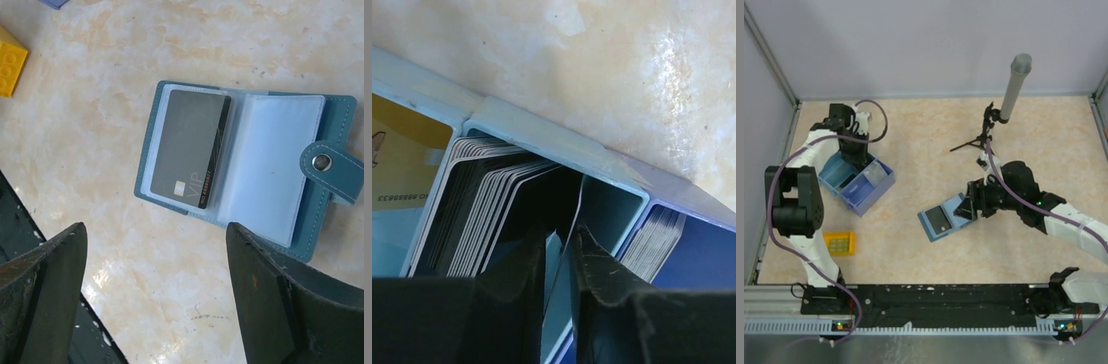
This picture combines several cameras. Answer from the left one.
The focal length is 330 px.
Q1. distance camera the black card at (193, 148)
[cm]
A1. 25.4 cm

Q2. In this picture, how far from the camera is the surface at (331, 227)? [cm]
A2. 21.7 cm

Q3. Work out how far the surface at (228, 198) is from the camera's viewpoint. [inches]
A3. 9.5 in

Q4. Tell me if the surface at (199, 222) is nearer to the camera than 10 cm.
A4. No

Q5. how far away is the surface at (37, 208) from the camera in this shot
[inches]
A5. 14.5 in

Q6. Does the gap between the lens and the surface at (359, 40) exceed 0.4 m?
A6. No

